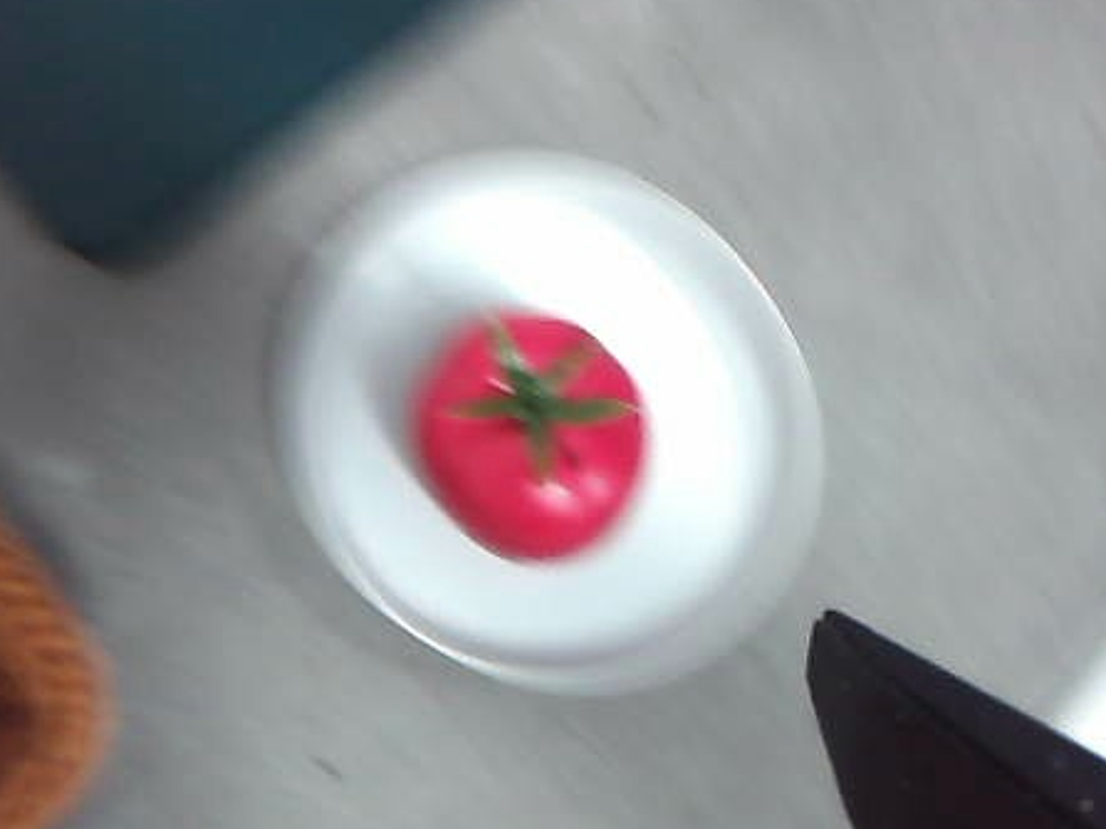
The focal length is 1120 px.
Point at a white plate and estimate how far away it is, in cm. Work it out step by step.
Location: (565, 236)
Edges: (362, 591), (738, 257)
Apparent span = √((738 − 362)² + (591 − 257)²) = 503 px
Real span ≈ 18.7 cm
Distance = focal length × real span ÷ apparent span = 1120 × 18.7 ÷ 503 = 41.6 cm
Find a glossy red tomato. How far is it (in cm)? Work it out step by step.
Location: (525, 409)
Edges: (445, 348), (615, 518)
Apparent span = √((615 − 445)² + (518 − 348)²) = 240 px
Real span ≈ 7.8 cm
Distance = focal length × real span ÷ apparent span = 1120 × 7.8 ÷ 240 = 36.4 cm
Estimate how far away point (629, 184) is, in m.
0.43
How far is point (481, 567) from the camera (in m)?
0.40
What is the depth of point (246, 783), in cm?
38.0
